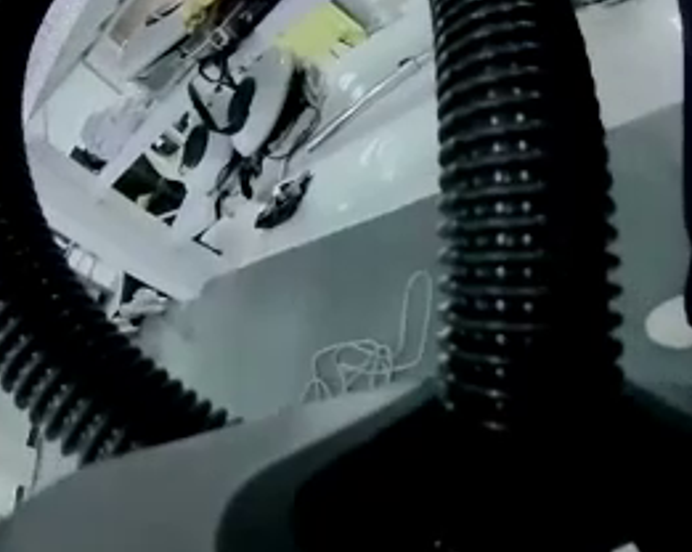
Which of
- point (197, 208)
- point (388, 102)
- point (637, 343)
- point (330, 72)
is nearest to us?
point (637, 343)

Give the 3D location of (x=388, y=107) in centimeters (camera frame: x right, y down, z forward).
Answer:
(10.0, -48.1, 110.5)

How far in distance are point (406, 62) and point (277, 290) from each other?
1084mm

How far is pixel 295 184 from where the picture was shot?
230.0cm

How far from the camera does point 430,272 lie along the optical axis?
1.212 metres

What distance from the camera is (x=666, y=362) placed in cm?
64.3

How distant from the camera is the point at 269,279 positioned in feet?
6.144

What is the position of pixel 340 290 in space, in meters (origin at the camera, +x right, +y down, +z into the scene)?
(-0.019, 0.051, 1.486)

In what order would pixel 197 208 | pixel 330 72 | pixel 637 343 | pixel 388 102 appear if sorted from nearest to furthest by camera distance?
pixel 637 343, pixel 388 102, pixel 330 72, pixel 197 208

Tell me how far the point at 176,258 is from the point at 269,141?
3.598ft

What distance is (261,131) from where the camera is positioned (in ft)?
4.387

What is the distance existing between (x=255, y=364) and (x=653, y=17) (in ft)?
7.956

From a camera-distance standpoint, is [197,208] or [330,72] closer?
[330,72]

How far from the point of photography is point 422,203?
136.3cm

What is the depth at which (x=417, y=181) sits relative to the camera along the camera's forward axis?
1.733 meters

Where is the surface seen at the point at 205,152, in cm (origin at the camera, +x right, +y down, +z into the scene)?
(-56.5, -45.2, 160.2)

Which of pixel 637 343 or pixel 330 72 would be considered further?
pixel 330 72

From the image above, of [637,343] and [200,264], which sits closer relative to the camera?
[637,343]

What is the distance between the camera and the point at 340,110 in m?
1.286

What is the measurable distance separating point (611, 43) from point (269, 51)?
62.36 inches

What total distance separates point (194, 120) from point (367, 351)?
118.3 centimetres

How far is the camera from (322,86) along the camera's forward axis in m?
1.448

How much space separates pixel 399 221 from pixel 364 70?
55.0 cm
